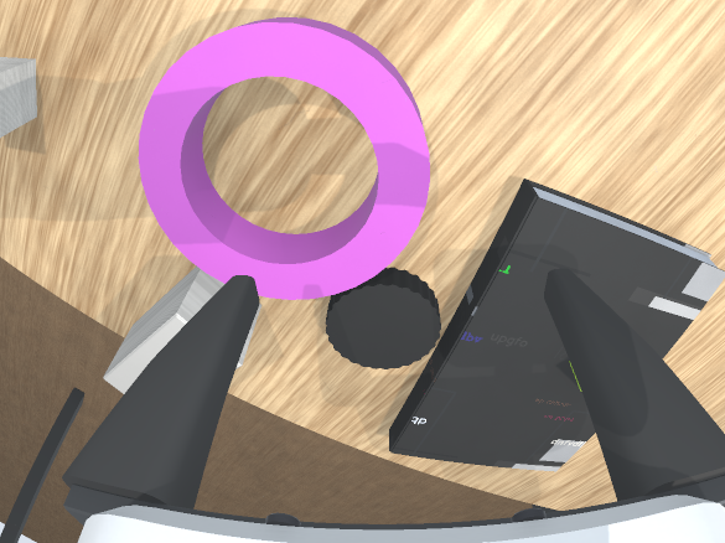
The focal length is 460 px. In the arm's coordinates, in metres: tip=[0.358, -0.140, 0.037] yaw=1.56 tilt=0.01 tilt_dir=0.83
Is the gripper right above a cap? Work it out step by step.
Cap: at (384, 320)
Spot straight below the gripper: (398, 205)
Gap right in the image: about -0.007 m
Gap up in the image: about -0.065 m
Image right, in the arm's axes = (cos(yaw), sin(yaw)) = (cos(1.56), sin(1.56)) = (0.011, 1.000)
Image up, in the arm's axes = (-sin(yaw), cos(yaw)) = (-1.000, 0.011)
Move = gap right * image right + gap up * image up = -0.007 * (0.011, 1.000) + (-0.065) * (-1.000, 0.011) = (0.065, -0.008) m
Goal = tip + move = (0.358, -0.140) + (0.065, -0.008) = (0.423, -0.148) m
Length of the move = sqrt(0.065^2 + (-0.008)^2) = 0.065 m
Lined up (within 0.02 m)? 0.065 >= 0.02, so no
